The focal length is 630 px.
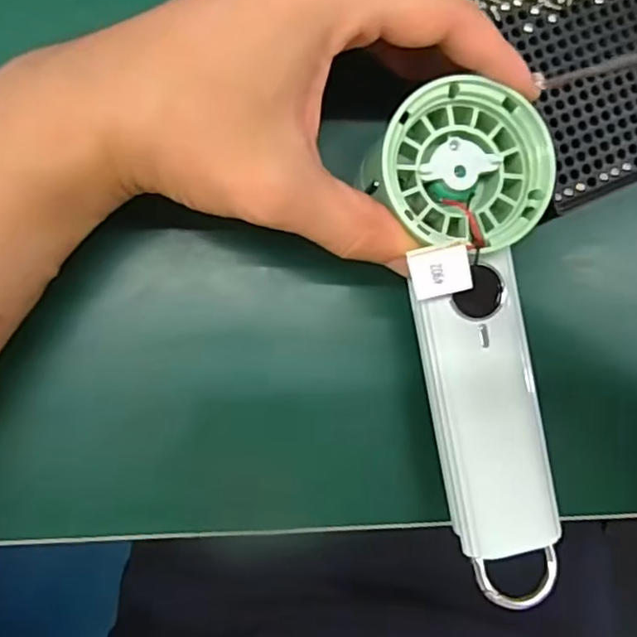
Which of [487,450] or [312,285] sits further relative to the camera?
[312,285]

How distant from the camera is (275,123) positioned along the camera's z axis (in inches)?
7.55

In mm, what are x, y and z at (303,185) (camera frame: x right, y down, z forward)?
(-5, -42, 199)

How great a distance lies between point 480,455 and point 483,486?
0.012 meters

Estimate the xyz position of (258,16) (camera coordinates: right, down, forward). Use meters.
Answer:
(-0.017, -0.087, 0.182)

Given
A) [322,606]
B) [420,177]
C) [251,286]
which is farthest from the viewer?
[322,606]

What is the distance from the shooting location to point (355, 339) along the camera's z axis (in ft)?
0.926

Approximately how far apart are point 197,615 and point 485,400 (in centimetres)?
29.5

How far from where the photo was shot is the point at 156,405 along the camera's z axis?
0.873 feet

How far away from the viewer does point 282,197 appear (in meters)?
0.198

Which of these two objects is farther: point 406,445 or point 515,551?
point 406,445

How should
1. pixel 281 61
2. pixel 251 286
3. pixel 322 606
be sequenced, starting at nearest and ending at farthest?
pixel 281 61
pixel 251 286
pixel 322 606

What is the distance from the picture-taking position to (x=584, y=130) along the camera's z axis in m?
0.275

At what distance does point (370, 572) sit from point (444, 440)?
9.20 inches

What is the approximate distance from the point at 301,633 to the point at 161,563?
10.8 centimetres

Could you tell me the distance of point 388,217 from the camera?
217mm

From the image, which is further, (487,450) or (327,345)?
(327,345)

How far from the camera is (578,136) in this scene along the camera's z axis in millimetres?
275

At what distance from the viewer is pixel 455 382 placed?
0.776 feet

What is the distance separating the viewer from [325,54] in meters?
0.193

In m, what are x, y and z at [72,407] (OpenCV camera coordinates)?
(-0.105, 0.038, 0.272)

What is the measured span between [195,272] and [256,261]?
2.6 cm

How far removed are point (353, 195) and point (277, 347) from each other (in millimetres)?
86
